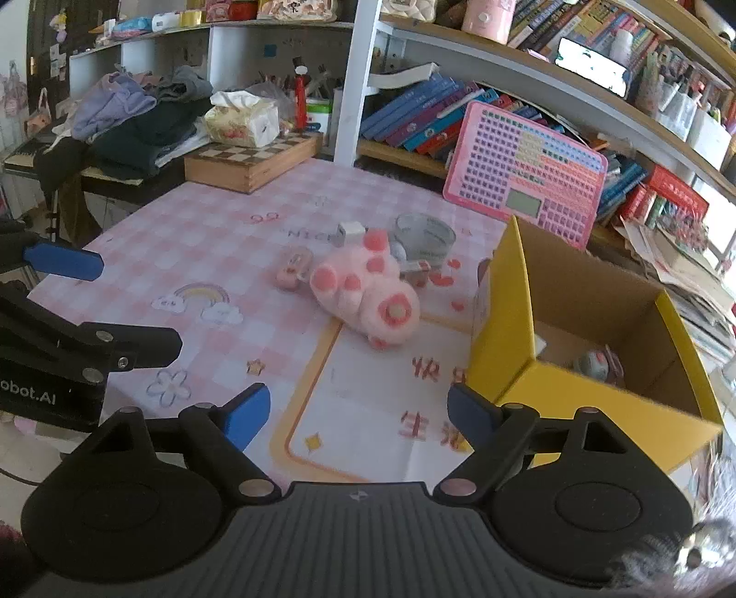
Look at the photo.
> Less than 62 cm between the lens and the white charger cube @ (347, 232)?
yes
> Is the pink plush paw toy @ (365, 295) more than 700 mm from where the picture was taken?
no
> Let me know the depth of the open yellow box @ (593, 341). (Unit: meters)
roughly 0.382 m
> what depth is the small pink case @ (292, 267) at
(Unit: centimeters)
roughly 36.5 cm
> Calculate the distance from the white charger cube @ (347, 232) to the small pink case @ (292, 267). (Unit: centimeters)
roughly 10.0 cm
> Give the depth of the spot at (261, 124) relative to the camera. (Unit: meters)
roughly 0.530 m
